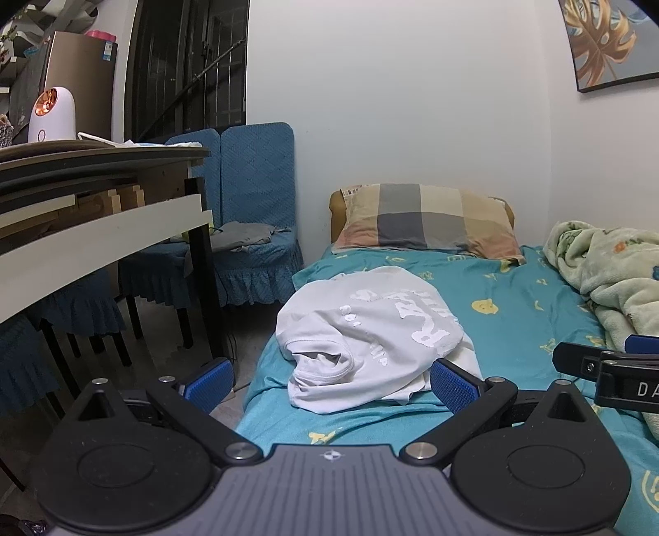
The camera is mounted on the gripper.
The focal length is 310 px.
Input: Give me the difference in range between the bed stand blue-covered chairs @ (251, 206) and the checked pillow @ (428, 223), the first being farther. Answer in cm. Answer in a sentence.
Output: The extra depth of the bed stand blue-covered chairs @ (251, 206) over the checked pillow @ (428, 223) is 31.4 centimeters.
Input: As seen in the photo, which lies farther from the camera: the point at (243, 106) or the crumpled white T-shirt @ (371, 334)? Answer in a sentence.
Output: Of the point at (243, 106) and the crumpled white T-shirt @ (371, 334), the more distant from the viewpoint is the point at (243, 106).
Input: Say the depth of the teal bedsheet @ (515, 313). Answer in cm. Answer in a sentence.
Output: The teal bedsheet @ (515, 313) sits 60.5 centimeters from the camera.
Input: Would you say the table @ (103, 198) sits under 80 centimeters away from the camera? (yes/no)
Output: Yes
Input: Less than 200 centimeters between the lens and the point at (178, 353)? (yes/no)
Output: Yes
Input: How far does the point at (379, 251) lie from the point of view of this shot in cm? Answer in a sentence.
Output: The depth of the point at (379, 251) is 103.3 centimeters.
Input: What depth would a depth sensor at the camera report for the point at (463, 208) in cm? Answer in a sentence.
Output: The camera depth at the point at (463, 208) is 114.7 centimeters.
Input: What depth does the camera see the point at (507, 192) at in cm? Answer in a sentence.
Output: The distance between the camera and the point at (507, 192) comes out to 132.2 centimeters.
